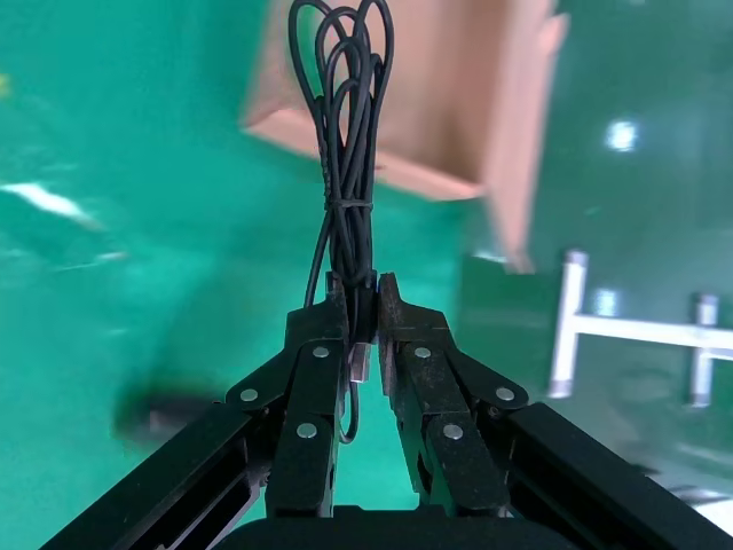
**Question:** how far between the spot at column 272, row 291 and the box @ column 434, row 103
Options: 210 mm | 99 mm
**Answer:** 210 mm

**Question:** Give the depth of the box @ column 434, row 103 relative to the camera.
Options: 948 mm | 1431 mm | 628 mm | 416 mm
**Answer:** 416 mm

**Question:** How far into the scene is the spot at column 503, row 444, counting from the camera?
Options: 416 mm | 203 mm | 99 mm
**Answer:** 99 mm

